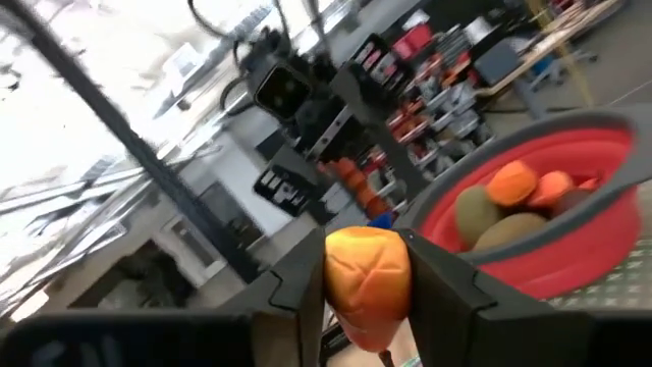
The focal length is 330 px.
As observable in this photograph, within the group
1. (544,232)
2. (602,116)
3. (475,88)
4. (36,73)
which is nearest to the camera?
(544,232)

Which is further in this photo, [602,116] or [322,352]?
[322,352]

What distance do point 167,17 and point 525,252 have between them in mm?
3780

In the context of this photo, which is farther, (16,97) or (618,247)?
(16,97)

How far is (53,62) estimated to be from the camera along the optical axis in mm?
577

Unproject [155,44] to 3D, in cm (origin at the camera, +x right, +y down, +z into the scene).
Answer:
(-173.4, -141.5, 328.1)

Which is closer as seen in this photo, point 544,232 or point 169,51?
point 544,232

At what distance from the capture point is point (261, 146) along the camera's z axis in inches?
192.64

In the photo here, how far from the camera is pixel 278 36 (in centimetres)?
36.2

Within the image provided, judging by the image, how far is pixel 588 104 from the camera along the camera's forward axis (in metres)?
2.670

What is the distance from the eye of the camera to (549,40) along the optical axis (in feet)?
6.372

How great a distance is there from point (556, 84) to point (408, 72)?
4.117 m

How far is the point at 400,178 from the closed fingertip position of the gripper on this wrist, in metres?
0.544

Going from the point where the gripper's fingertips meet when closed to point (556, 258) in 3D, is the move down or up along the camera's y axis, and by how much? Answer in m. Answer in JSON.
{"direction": "down", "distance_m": 0.030}

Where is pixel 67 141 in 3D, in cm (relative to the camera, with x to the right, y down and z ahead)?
(-264.4, -44.4, 330.7)

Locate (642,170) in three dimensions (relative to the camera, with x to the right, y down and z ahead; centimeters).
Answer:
(17.7, -0.8, 18.2)

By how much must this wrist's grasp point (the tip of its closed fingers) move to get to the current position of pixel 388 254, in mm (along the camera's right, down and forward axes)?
(5, -1, -24)

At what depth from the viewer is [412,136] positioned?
6.875ft

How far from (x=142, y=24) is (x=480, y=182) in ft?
11.821

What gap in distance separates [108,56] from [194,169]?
2.200 meters

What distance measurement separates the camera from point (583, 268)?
0.222m

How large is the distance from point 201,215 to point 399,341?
424mm

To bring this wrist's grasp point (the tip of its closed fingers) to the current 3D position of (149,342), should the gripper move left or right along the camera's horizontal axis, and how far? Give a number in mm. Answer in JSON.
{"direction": "left", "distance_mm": 30}

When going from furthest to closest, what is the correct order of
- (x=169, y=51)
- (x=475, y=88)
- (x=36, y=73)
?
1. (x=169, y=51)
2. (x=36, y=73)
3. (x=475, y=88)

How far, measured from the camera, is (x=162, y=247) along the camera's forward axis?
489.5cm

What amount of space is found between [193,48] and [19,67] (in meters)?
1.624

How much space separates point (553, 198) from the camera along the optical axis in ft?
0.887
